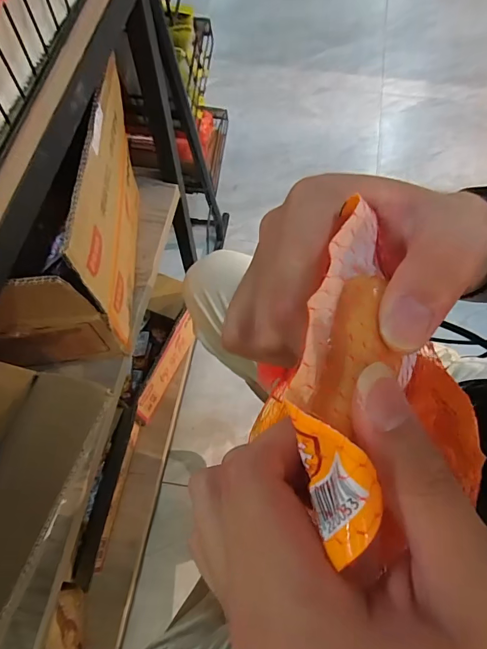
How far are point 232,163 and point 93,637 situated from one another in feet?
4.729

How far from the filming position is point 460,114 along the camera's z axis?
5.199 feet

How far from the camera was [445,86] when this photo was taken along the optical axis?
5.528 ft

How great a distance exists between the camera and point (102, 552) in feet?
2.552

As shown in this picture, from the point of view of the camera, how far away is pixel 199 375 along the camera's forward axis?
109.0 centimetres

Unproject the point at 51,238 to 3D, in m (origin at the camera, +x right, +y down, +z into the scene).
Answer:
(-0.281, -0.116, 0.597)

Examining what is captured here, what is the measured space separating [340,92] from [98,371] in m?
1.577

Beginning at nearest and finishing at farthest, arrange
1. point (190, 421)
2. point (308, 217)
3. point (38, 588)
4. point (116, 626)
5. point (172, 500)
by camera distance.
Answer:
1. point (308, 217)
2. point (38, 588)
3. point (116, 626)
4. point (172, 500)
5. point (190, 421)

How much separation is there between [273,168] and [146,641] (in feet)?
4.735

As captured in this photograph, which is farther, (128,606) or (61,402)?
(128,606)

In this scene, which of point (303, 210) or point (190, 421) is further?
point (190, 421)

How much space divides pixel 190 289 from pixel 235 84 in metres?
1.431

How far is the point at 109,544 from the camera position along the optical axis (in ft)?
2.565

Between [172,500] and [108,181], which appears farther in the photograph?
[172,500]

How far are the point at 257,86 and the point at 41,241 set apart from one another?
143.0 cm

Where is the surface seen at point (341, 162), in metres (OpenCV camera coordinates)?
(0.355, -0.563, 1.540)

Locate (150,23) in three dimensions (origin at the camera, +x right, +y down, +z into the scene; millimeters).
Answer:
(-129, -400, 615)

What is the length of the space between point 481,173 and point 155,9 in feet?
4.273

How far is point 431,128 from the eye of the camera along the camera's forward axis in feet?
5.140

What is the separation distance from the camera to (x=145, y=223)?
74.6cm

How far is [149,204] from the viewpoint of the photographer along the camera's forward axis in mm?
765

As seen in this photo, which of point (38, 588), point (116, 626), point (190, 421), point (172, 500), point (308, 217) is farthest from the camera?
point (190, 421)

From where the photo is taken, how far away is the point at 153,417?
94.3 cm
